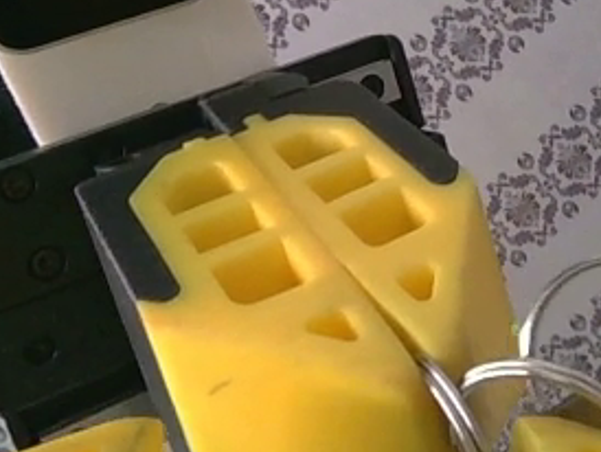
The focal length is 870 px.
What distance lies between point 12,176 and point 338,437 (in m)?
0.08

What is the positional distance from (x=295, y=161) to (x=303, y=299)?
1.50 inches

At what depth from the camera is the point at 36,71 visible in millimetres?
157

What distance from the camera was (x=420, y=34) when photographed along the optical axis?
0.70m

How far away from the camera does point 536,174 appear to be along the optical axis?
722 mm

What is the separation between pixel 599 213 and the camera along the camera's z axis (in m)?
0.73

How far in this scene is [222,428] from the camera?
0.353 ft

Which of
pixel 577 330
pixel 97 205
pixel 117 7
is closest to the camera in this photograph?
pixel 97 205

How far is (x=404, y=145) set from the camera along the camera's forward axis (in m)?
0.13

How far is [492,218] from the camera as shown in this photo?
72.8 centimetres

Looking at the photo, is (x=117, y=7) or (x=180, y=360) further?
(x=117, y=7)

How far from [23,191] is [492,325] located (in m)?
0.09

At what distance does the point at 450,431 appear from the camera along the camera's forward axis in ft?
0.32

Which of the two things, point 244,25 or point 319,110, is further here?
point 244,25

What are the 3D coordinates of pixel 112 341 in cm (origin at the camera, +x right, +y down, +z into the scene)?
(-3.5, 2.1, 16.8)

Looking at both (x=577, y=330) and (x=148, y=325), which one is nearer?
(x=148, y=325)

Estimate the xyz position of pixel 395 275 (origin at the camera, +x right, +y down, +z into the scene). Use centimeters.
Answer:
(1.2, 0.6, 10.9)

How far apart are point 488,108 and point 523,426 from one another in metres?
0.65

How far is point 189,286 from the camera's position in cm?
11.4

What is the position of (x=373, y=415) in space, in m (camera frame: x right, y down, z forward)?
(0.008, 0.021, 0.098)

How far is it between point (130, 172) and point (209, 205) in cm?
1.9

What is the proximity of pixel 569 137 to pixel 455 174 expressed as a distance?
2.069 ft

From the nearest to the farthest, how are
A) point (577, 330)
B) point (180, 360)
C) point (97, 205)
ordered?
point (180, 360) < point (97, 205) < point (577, 330)
